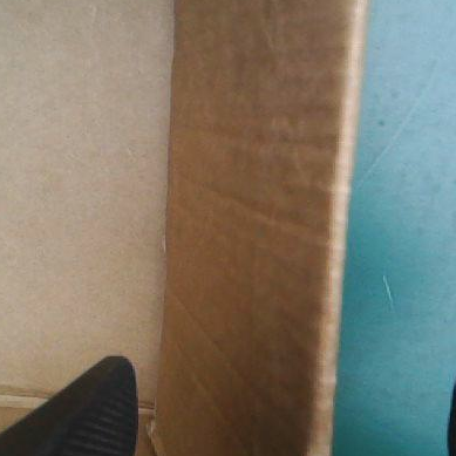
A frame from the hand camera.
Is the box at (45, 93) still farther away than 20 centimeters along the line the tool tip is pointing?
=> Nope
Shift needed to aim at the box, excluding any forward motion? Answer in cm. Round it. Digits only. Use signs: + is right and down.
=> (-8, -5)
